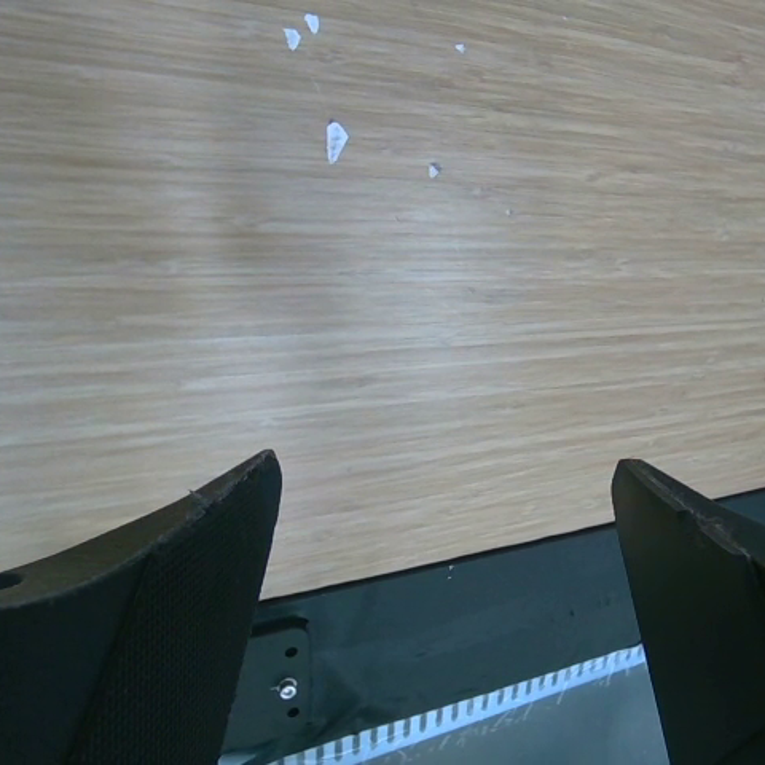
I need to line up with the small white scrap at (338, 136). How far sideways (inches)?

I'd say 1.9 inches to the left.

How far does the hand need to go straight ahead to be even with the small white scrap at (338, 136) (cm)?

17.2 centimeters in the pointing direction.

